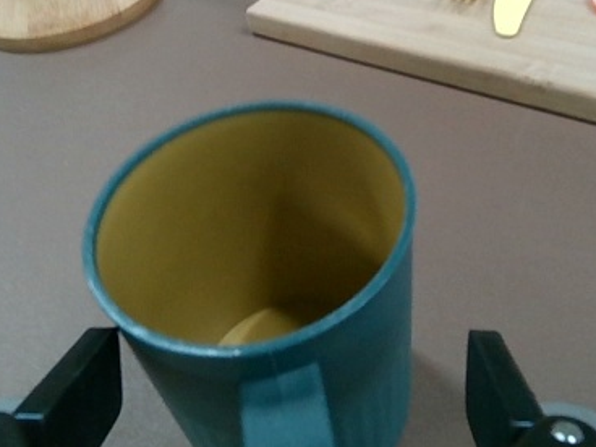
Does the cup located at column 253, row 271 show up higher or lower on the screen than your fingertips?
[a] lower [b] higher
[b]
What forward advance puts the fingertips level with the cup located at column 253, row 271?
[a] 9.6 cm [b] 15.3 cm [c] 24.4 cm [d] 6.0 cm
[d]
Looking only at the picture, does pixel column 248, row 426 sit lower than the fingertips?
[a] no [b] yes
[b]
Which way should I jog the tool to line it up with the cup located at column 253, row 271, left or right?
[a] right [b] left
[b]
